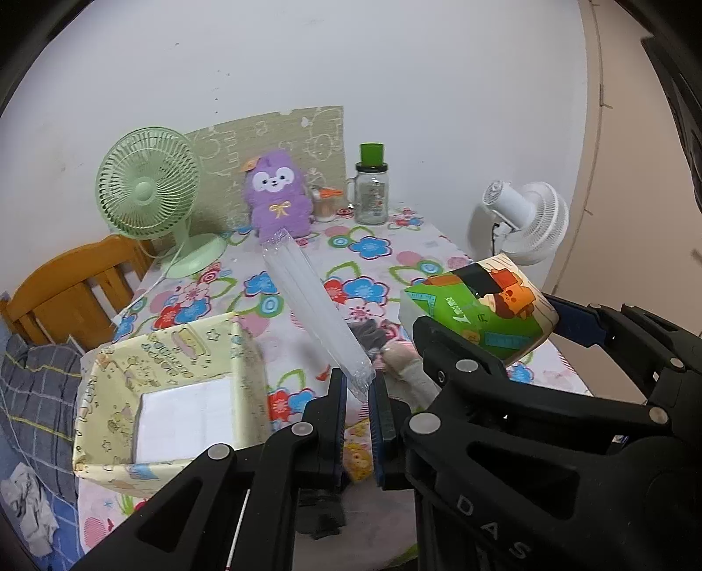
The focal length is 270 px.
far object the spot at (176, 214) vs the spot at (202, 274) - the spot at (202, 274)
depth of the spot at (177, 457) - 8.4 inches
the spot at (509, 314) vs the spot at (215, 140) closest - the spot at (509, 314)
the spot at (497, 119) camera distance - 24.2 inches
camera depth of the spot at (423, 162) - 26.5 inches
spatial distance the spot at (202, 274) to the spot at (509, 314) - 21.4 inches
